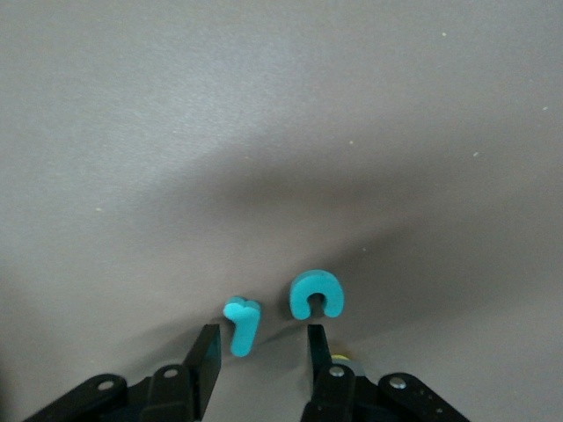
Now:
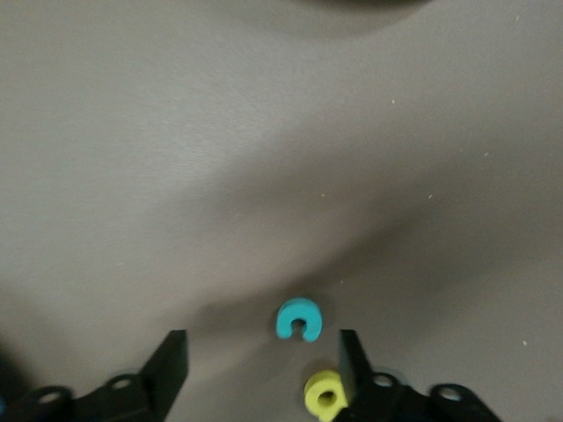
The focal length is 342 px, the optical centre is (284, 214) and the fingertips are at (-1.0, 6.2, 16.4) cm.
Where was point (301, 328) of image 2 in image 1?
[320, 304]
